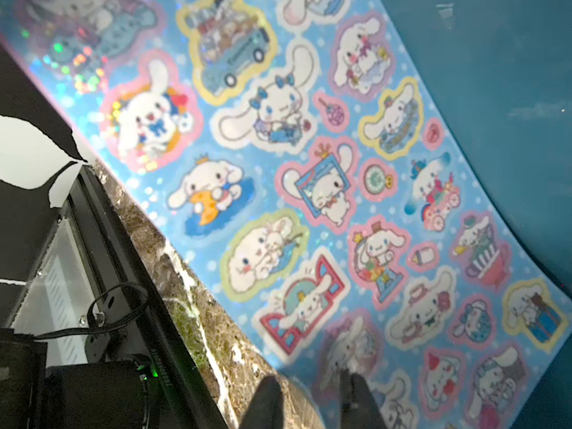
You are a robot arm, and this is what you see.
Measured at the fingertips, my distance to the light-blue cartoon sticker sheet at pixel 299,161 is 5.7 centimeters.
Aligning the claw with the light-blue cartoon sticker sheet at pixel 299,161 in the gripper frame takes 0.3 centimeters left and 4.8 centimeters up.
